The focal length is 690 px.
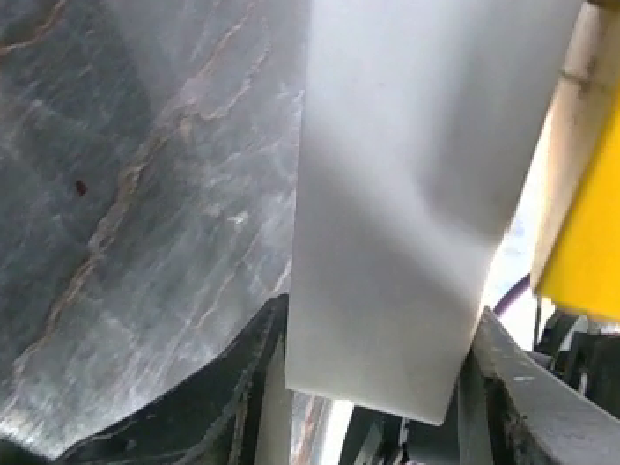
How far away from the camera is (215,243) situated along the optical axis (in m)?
0.163

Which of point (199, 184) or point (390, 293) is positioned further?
point (199, 184)

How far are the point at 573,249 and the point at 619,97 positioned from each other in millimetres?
19

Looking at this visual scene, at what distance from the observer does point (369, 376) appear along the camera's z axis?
125 mm

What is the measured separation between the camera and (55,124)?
0.113 m

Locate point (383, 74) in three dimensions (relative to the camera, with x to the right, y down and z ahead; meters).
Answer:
(0.009, -0.020, 0.086)

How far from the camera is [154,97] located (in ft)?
0.434

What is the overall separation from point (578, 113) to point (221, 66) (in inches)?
3.42

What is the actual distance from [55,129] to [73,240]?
0.066 ft

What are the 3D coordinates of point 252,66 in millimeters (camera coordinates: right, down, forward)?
(-13, -38, 159)

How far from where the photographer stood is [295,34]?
0.562 ft

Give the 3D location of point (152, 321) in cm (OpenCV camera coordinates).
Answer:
(-3.3, 1.9, 14.9)

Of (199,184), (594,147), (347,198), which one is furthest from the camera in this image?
(199,184)

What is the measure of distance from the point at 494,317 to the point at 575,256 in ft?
0.160

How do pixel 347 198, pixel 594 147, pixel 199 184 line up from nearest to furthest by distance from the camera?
pixel 594 147 → pixel 347 198 → pixel 199 184

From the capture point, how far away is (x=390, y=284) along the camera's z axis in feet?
0.355

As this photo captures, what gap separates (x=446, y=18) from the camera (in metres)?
0.080

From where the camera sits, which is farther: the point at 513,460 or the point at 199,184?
the point at 199,184

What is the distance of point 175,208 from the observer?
0.146 m

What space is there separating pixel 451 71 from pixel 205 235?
8.7 centimetres

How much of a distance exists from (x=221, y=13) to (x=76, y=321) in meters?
0.067

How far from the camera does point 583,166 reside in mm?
72

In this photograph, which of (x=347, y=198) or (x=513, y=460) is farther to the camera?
(x=347, y=198)
